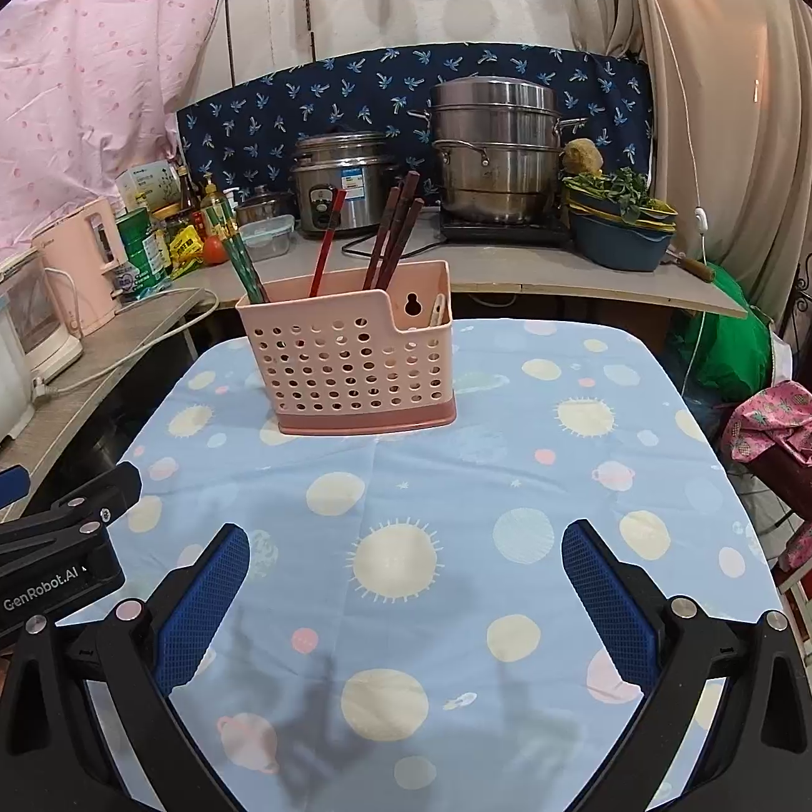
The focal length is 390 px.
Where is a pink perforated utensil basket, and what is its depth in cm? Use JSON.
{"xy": [349, 359], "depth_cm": 33.0}
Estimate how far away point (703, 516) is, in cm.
25.8
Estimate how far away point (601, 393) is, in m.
0.395
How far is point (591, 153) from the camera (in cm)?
66.4
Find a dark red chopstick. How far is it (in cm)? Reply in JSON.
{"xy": [339, 195], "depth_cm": 29.7}
